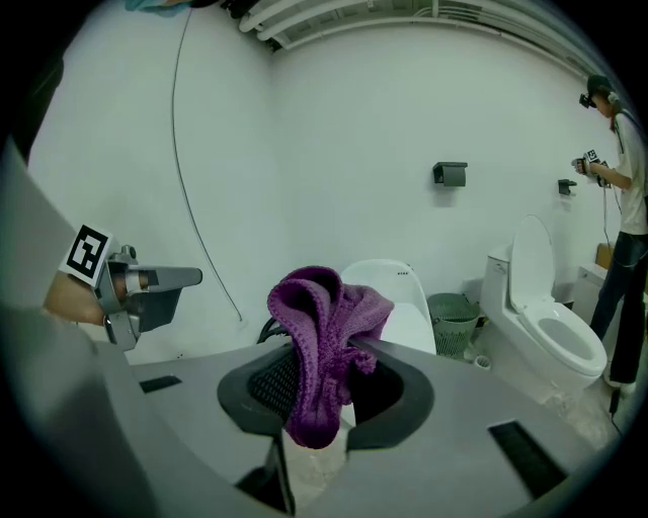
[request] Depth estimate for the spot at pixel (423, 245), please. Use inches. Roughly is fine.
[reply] The depth is 34 in.
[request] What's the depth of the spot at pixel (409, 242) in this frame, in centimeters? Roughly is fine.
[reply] I'd estimate 88 cm.
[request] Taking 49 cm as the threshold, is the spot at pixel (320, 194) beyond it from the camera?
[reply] Yes.
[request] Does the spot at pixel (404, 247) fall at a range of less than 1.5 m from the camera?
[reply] Yes.
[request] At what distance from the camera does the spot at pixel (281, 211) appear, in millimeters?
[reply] Estimated at 1080 mm.
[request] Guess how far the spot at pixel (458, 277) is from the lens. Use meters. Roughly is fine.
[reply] The camera is 0.81 m from the spot at pixel (458, 277).
